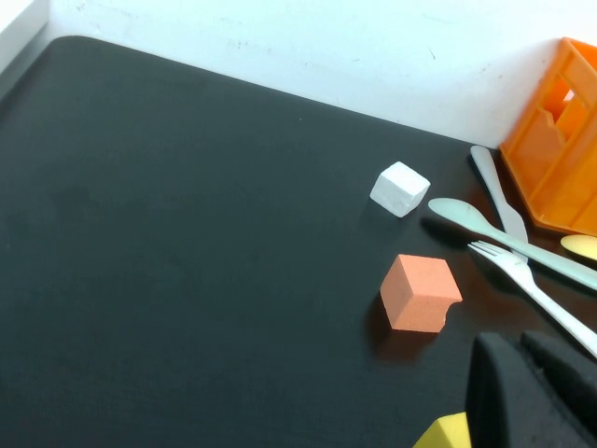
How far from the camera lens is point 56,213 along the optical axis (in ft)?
1.234

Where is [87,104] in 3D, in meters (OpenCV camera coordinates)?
(-0.177, -0.109, 0.483)

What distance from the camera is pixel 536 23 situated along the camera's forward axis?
1.826 ft

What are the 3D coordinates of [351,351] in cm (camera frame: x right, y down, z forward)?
(3.6, 7.6, 35.6)

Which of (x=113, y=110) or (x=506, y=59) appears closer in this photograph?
(x=113, y=110)

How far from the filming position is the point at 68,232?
1.199 ft

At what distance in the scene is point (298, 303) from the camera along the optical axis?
1.229 feet

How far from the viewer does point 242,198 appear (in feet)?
1.459

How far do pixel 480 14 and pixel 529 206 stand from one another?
7.60 inches

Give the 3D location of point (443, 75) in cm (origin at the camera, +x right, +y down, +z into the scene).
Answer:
(15.6, -16.4, 59.4)

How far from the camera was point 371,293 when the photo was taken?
0.402 metres

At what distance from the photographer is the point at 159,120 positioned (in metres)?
0.495

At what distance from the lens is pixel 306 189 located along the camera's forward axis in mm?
480

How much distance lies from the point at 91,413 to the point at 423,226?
1.015ft

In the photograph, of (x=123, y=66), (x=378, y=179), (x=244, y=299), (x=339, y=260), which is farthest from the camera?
(x=123, y=66)

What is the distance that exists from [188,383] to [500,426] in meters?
0.239

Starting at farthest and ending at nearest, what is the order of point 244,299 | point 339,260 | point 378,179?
1. point 378,179
2. point 339,260
3. point 244,299

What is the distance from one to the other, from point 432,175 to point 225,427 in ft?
1.157

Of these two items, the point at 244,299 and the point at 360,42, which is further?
the point at 360,42

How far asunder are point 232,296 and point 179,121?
0.207 metres

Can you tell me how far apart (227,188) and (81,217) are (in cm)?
11.6

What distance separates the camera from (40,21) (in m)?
0.544

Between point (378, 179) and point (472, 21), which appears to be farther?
point (472, 21)
